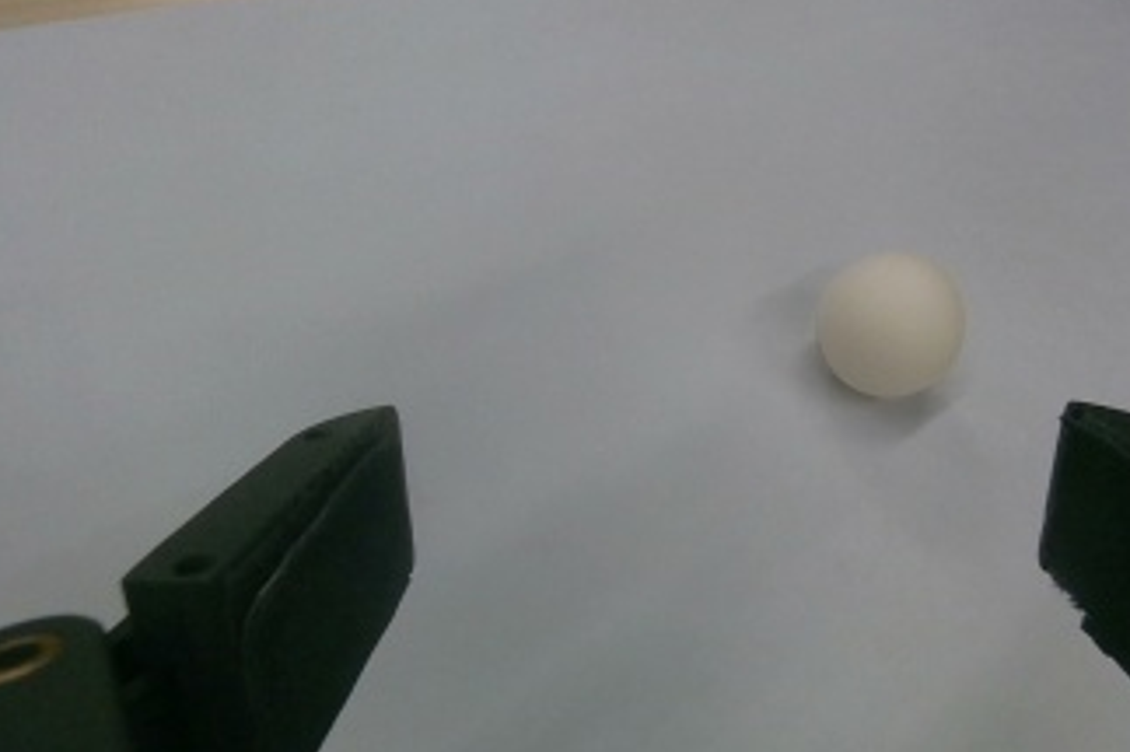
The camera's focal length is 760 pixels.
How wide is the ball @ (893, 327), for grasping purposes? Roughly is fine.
~4 cm.

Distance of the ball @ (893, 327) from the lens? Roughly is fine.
~19 cm.

